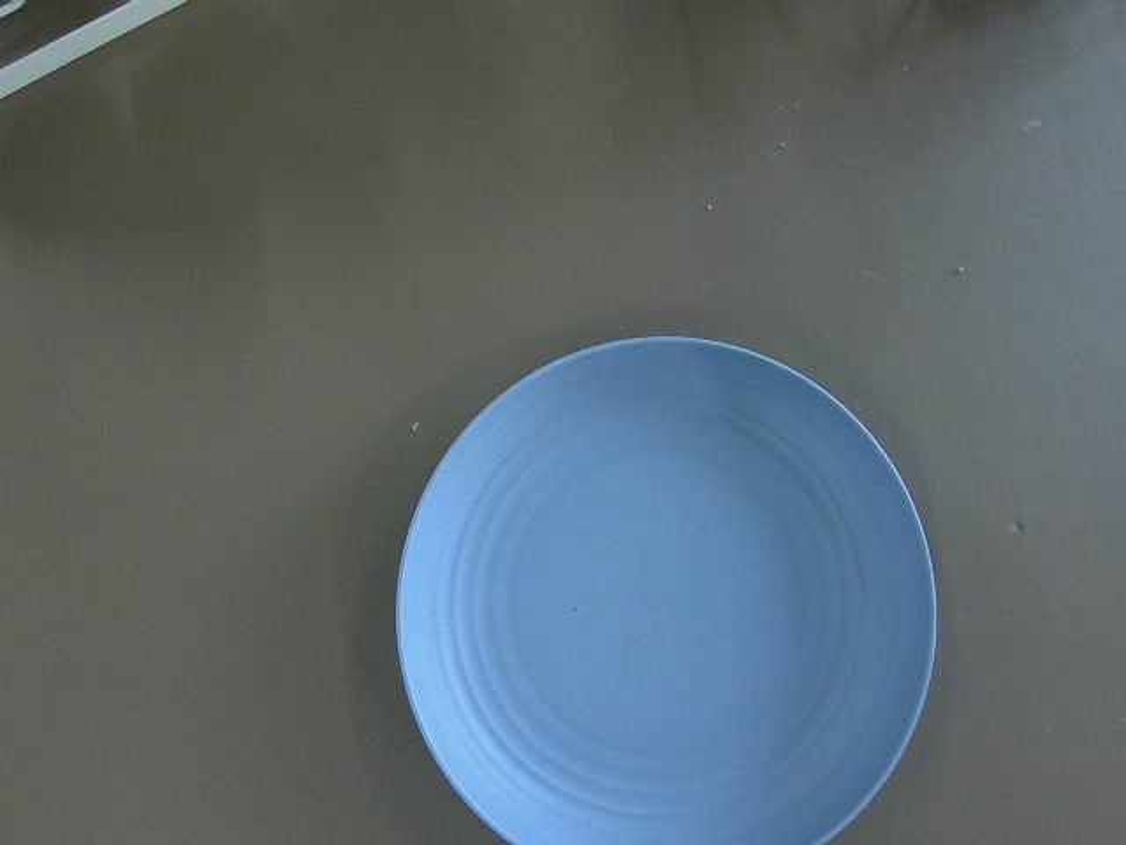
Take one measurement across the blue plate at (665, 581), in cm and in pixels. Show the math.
Physical size ~ 22.6 cm
Edges: (400, 591), (933, 591)
Size in the image = 933 - 400 = 533 px
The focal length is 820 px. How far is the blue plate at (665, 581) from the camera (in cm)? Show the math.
Depth = focal length * physical size / size in the image = 820 * 22.6 / 533 = 34.8 cm
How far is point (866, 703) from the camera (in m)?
0.349
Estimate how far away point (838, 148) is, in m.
0.391
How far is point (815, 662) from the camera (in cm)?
35.4
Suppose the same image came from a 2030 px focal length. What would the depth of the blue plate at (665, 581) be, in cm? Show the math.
Depth = focal length * physical size / size in the image = 2030 * 22.6 / 533 = 86.1 cm
